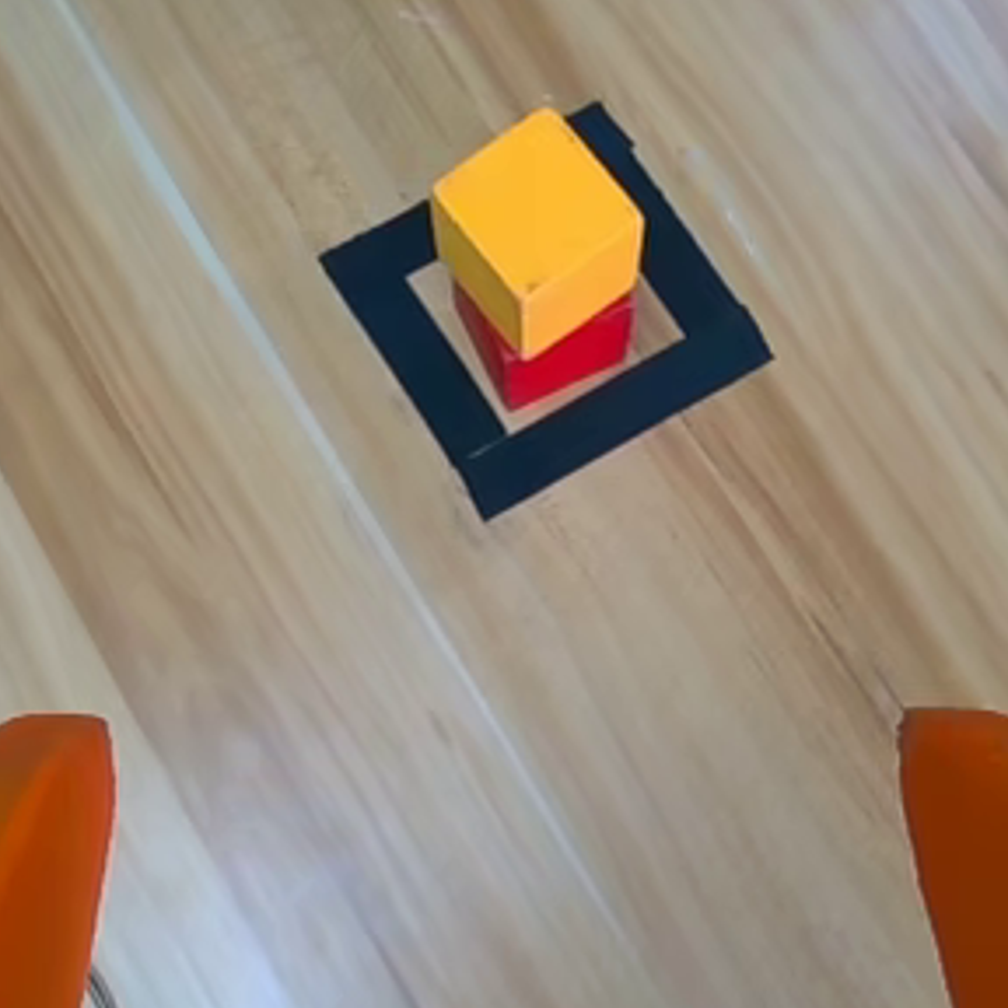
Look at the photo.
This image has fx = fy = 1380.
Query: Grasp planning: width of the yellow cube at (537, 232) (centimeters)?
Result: approximately 4.6 centimeters
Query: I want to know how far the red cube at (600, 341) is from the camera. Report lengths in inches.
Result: approximately 15.7 inches
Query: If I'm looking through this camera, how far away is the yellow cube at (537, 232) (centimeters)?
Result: approximately 34.3 centimeters
